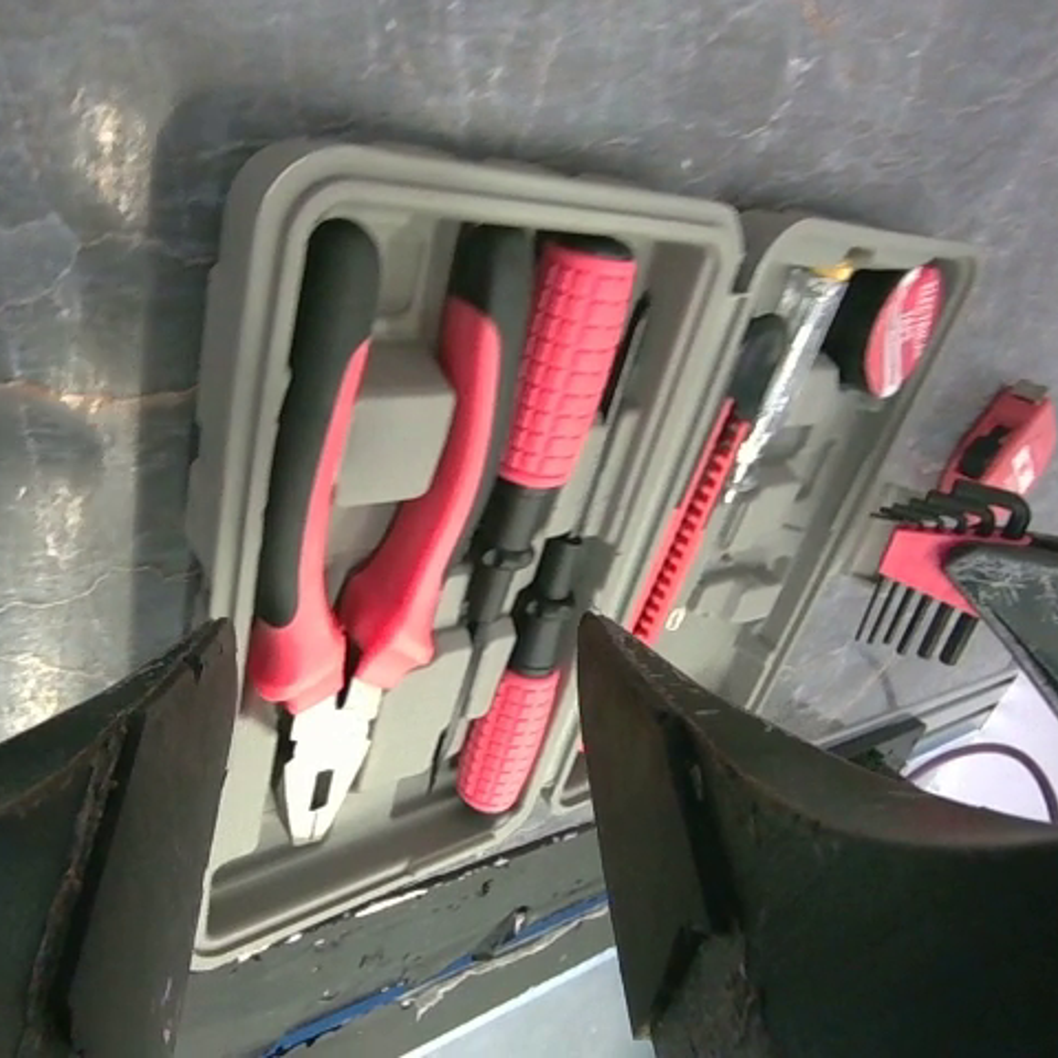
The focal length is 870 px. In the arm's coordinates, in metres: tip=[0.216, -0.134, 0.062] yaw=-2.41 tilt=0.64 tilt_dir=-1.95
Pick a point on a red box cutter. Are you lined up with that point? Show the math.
Red box cutter: at (1010, 430)
Spot straight below the gripper: (319, 559)
Gap right in the picture ≈ 0.358 m
Gap up in the picture ≈ -0.082 m, after correcting for the viewing angle (in raw pixels, the point is above the landing spot)
Picture right, in the arm's axes = (cos(yaw), sin(yaw)) = (cos(-2.41), sin(-2.41)) = (-0.744, -0.668)
Picture up, in the arm's axes = (-sin(yaw), cos(yaw)) = (0.668, -0.744)
Move = gap right × picture right + gap up × picture up = 0.358 × (-0.744, -0.668) + (-0.082) × (0.668, -0.744) = (-0.321, -0.178) m
Target = tip + move = (0.216, -0.134) + (-0.321, -0.178) = (-0.105, -0.312) m
Length of the move = √((-0.321)² + (-0.178)²) = 0.367 m
Lined up (within 0.02 m)? 0.367 ≥ 0.02, so no
